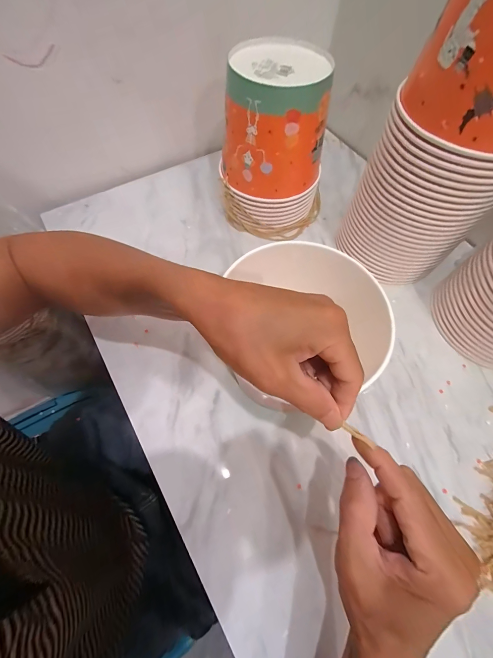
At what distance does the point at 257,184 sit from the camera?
0.41 meters

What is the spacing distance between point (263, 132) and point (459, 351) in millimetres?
387

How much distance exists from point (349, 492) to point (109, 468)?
1.253 ft

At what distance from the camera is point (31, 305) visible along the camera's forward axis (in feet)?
0.89

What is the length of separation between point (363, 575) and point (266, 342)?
0.516 ft

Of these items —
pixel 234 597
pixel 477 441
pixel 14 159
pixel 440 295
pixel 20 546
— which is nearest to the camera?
pixel 20 546

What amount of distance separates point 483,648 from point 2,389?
746mm

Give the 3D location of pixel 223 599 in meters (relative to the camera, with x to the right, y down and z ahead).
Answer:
(-0.022, 0.262, 0.262)

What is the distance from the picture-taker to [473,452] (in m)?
0.33

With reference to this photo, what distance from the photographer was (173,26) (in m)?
0.39

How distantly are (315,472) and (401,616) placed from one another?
15.0 centimetres

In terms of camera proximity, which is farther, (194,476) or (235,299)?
(194,476)

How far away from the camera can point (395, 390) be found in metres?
0.36

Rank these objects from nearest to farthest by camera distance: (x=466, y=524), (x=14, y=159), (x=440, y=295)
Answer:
1. (x=466, y=524)
2. (x=440, y=295)
3. (x=14, y=159)

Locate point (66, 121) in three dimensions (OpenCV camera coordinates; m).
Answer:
(-0.281, -0.323, 0.437)

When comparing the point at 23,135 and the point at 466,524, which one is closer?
the point at 466,524

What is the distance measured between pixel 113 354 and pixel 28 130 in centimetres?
37.2

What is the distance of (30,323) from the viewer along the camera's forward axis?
446mm

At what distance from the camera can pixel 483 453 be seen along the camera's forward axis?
12.87 inches

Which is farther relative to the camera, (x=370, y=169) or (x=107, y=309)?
(x=370, y=169)

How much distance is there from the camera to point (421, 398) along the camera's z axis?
14.13 inches

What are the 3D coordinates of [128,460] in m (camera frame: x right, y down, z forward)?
(-0.186, 0.207, 0.430)

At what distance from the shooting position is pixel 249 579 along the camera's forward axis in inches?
10.56
